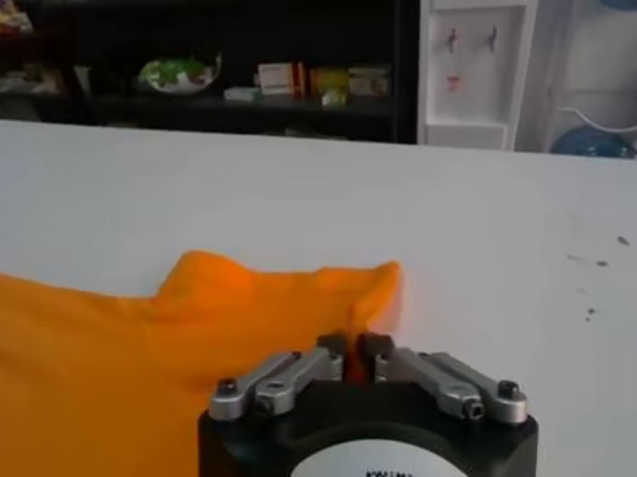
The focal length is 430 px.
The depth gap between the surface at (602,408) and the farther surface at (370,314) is 7 centimeters.
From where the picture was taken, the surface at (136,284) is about 30 centimeters away.
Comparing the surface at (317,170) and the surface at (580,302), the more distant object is the surface at (317,170).
